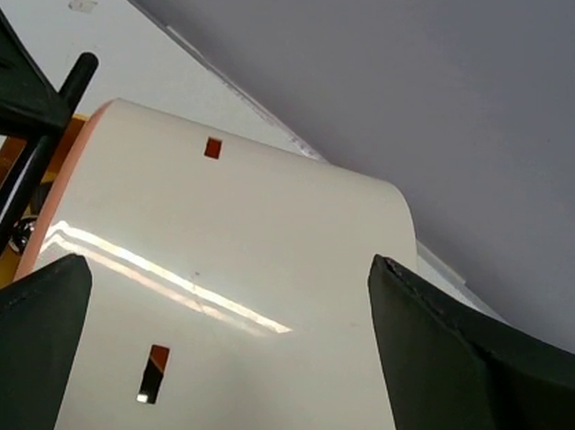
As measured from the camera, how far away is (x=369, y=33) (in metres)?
0.499

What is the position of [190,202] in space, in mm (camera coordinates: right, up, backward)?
(-43, 6, -238)

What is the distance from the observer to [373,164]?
59.0 cm

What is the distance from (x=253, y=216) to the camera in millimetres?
245

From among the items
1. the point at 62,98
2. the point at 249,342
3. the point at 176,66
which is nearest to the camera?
the point at 249,342

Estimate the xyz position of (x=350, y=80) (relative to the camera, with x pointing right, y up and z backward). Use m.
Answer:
(0.062, 0.135, -0.544)

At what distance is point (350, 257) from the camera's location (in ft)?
0.818

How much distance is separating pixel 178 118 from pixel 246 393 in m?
0.147

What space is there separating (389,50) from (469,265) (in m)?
0.244

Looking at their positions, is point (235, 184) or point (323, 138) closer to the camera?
point (235, 184)

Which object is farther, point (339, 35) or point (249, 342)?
point (339, 35)

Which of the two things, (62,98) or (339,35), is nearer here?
(62,98)

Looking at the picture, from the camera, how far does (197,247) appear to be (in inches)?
8.92

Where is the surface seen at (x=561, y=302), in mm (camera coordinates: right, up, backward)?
(265, -85, -538)

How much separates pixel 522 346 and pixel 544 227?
456 mm

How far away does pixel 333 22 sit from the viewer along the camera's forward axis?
1.693 feet

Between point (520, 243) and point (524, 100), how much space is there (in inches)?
5.89

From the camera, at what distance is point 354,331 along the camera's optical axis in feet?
0.759

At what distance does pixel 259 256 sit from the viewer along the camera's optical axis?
0.234 metres

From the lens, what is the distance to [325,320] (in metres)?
0.229

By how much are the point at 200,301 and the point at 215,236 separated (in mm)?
30

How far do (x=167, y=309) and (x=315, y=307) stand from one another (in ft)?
0.206

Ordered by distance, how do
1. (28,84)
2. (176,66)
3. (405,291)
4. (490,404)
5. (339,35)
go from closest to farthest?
1. (490,404)
2. (405,291)
3. (28,84)
4. (339,35)
5. (176,66)
